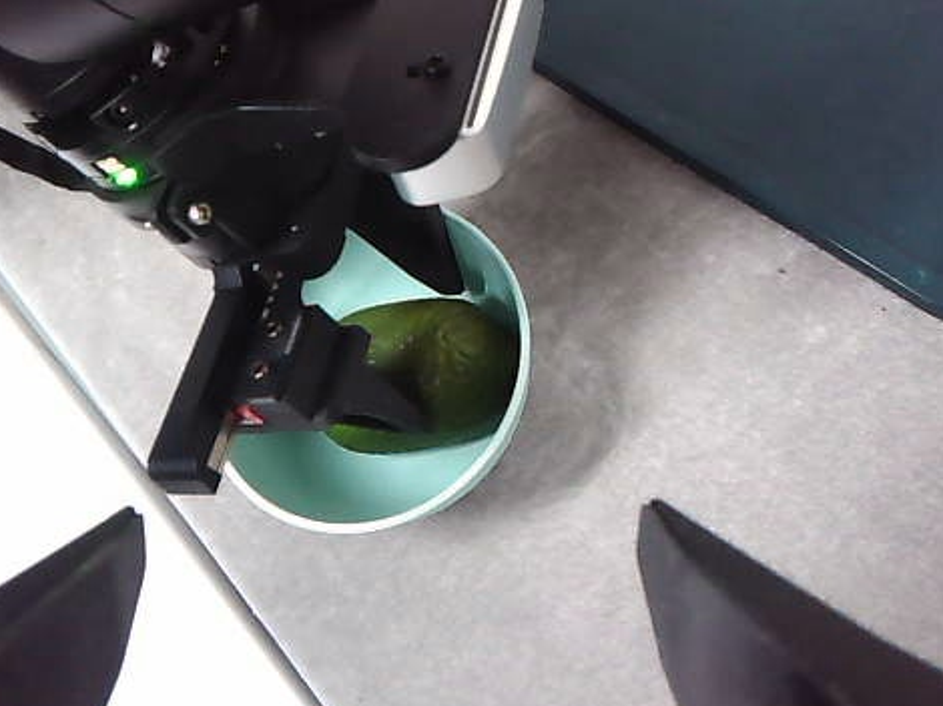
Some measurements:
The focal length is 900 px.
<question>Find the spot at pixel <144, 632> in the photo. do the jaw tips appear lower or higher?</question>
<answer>higher</answer>
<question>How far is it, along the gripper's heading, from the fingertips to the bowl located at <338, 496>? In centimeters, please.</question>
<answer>17.3 centimeters</answer>
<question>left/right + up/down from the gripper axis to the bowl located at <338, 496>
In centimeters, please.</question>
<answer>2.0 centimeters to the left and 10.4 centimeters down</answer>
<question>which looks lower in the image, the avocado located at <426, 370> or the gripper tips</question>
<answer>the gripper tips</answer>
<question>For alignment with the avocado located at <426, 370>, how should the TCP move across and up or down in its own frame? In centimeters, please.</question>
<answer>1.1 centimeters to the right and 5.3 centimeters down</answer>
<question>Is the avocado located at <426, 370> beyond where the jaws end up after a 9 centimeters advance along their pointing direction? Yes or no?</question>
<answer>yes</answer>
